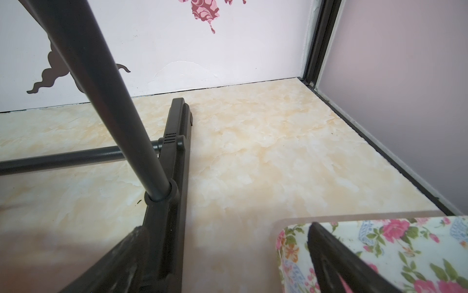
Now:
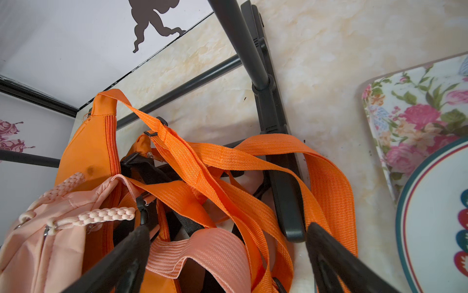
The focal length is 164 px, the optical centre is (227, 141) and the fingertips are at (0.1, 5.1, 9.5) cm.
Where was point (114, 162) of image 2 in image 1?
out of view
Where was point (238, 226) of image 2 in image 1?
out of view
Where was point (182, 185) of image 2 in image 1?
out of view
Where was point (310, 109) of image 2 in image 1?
[216, 243]
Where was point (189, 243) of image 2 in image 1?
out of view
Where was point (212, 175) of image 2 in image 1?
out of view
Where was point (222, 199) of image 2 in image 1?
out of view
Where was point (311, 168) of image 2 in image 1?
out of view
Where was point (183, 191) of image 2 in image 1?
out of view
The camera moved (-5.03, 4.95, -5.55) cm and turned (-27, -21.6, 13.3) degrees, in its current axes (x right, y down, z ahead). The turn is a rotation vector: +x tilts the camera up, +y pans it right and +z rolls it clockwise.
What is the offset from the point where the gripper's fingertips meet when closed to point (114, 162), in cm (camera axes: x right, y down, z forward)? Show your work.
Match in image 1: out of view, so can't triangulate
Estimated depth ≈ 25.2 cm
Right of the camera ≈ -17.5 cm
Down from the camera ≈ 3.1 cm
Offset = (right, down, depth) - fingertips = (-17.5, 3.1, 25.2) - (0.1, 5.1, 9.5) = (-17.6, -2.0, 15.7) cm
Would closing now pinch that exact spot? no
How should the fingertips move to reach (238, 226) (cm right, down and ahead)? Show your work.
Match in image 1: out of view, so can't triangulate
Estimated depth ≈ 17.1 cm
Right of the camera ≈ 1.1 cm
Down from the camera ≈ 8.4 cm
Offset = (right, down, depth) - fingertips = (1.1, 8.4, 17.1) - (0.1, 5.1, 9.5) = (1.0, 3.3, 7.6) cm
Would closing now pinch that exact spot? no
